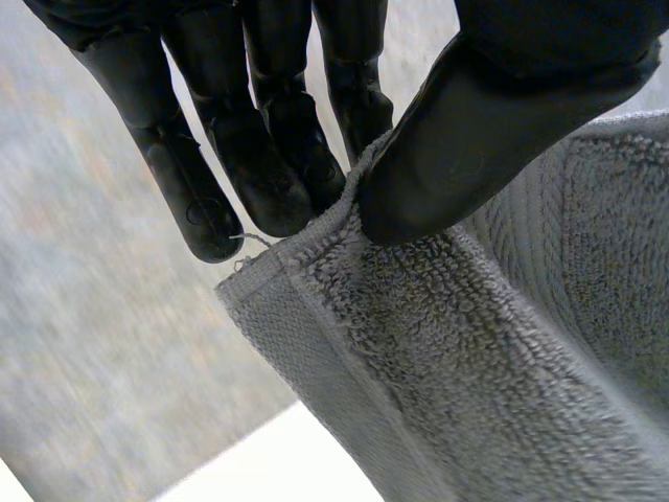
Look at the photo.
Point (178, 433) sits 0.584 m from the camera.
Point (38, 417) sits 0.524 m from the camera.
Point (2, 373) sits 0.509 m from the camera.
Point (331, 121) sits 0.654 m from the camera.
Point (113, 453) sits 0.555 m from the camera.
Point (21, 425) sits 0.518 m from the camera.
